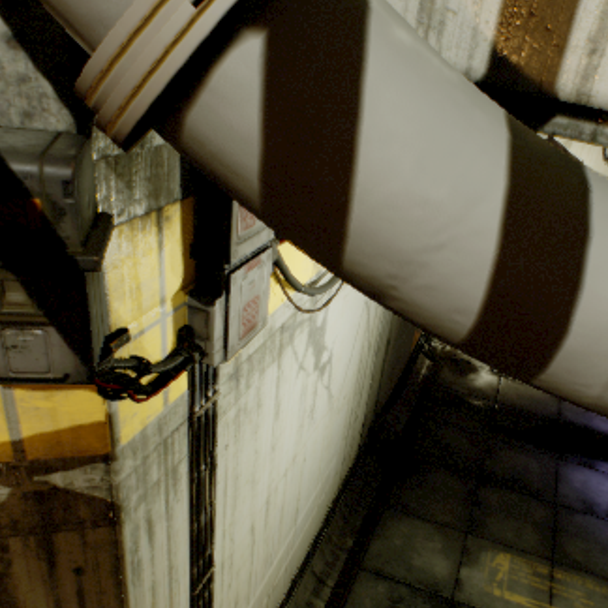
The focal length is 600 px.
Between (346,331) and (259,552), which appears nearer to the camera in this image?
(259,552)

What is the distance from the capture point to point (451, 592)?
8.53m

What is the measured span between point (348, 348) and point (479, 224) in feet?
19.9

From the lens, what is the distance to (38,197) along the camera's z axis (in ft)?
6.72

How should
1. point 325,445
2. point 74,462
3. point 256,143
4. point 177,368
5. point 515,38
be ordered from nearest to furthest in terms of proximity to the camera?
point 256,143
point 515,38
point 74,462
point 177,368
point 325,445

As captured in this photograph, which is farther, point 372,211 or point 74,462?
point 74,462

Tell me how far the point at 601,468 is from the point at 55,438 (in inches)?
463

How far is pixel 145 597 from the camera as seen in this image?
3.63 meters

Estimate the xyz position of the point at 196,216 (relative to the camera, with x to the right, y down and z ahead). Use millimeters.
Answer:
(-510, -406, 3152)

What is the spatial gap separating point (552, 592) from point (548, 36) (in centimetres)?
941

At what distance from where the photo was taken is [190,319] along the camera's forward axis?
130 inches

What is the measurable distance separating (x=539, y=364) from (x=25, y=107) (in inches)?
75.8

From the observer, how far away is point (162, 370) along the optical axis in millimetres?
3070

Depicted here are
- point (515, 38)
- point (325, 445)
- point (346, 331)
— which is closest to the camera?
point (515, 38)

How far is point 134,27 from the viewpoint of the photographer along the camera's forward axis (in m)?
1.02

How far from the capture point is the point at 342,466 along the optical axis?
888 centimetres

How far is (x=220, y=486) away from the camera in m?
4.36

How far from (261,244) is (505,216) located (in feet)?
8.03

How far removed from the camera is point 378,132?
1133mm

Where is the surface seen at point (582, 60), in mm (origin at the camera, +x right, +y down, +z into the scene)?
(717, -609, 1550)

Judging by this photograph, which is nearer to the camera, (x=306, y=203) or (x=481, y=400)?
(x=306, y=203)

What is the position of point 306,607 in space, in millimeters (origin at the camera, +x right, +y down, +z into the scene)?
(48, 4319, 8077)

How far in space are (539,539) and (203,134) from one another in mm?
10464
